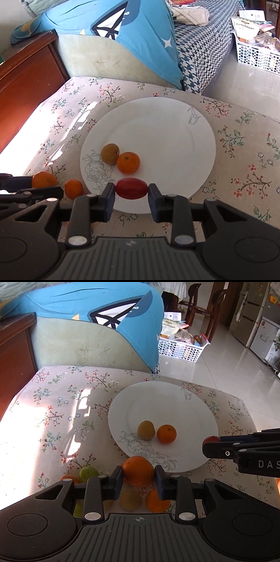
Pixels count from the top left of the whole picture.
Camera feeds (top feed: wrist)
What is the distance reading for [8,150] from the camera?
0.35m

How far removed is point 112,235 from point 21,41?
0.65 metres

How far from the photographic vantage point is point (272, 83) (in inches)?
32.71

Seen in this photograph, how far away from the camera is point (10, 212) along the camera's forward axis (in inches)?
4.05

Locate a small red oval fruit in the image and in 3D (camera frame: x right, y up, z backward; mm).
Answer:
[131, 187], at (-6, -38, -139)

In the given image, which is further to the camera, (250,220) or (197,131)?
(197,131)

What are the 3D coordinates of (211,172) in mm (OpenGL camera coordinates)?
(98, -43, -231)

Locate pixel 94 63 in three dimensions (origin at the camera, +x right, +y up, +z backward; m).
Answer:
(-0.109, 0.189, -0.406)

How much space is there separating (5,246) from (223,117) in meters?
0.31

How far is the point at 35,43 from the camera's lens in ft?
1.12

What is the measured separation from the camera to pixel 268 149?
22.9 cm

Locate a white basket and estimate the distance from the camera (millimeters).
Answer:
(261, 54), 812 millimeters

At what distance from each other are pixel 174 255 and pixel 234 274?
0.02 metres

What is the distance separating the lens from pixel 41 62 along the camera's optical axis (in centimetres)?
39.4

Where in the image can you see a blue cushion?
[113,22]

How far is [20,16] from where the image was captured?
19.72 inches

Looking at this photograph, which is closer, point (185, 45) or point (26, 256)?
point (26, 256)

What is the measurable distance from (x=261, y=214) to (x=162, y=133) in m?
0.19

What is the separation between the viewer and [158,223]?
20.5 centimetres

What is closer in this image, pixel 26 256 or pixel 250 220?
pixel 26 256

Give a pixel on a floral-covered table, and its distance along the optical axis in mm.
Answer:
(254,157), 229 mm
